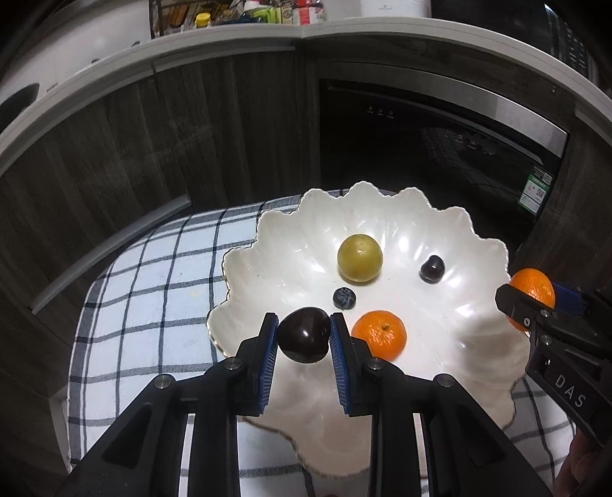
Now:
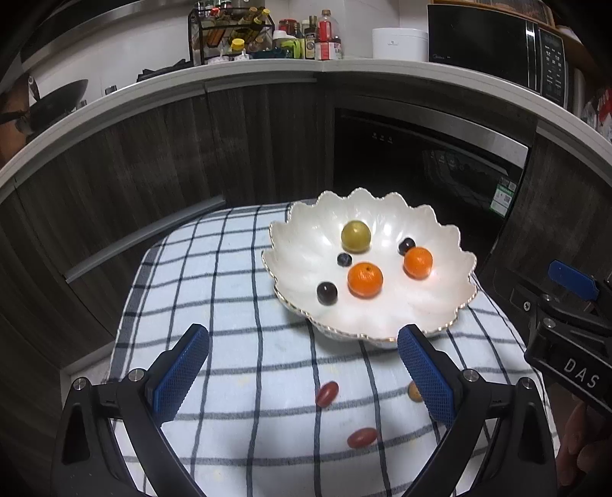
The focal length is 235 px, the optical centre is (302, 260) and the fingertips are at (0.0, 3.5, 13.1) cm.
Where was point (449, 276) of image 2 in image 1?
[497, 321]
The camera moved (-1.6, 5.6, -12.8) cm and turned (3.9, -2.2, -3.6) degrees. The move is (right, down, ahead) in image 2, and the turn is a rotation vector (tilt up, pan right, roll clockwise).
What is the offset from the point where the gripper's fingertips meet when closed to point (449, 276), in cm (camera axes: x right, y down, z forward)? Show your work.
In image 1: (497, 321)
Lens distortion: too large to triangulate
Depth by eye ≈ 29.2 cm
Right of the camera ≈ 21.3 cm
Down from the camera ≈ 2.4 cm
From the fingertips = (right, down, depth) − fingertips = (21.3, 2.4, 29.2) − (0.0, 3.5, 13.1) = (21.3, -1.1, 16.1) cm
Between the fingers? no
